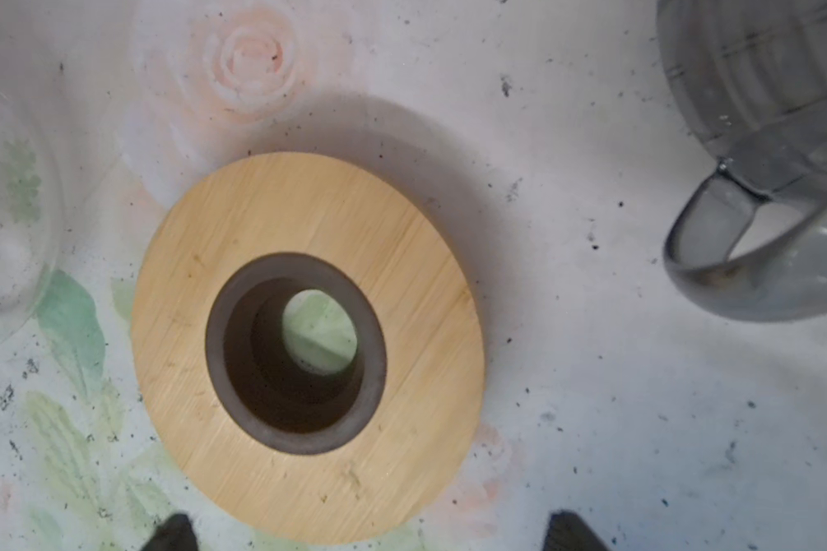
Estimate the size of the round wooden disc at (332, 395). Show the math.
Physical size ≈ 11.8 cm
Edges: (219, 171), (397, 525)
Size in pixels = √((397 − 219)² + (525 − 171)²) = 396 px
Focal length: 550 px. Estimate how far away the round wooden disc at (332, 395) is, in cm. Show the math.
Distance = focal length × physical size ÷ size in pixels = 550 × 11.8 ÷ 396 = 16.4 cm
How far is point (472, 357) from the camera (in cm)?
16.0
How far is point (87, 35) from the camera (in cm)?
20.9
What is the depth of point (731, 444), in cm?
17.0
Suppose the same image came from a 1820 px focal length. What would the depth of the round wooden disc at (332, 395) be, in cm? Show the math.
Distance = focal length × physical size ÷ size in pixels = 1820 × 11.8 ÷ 396 = 54.2 cm
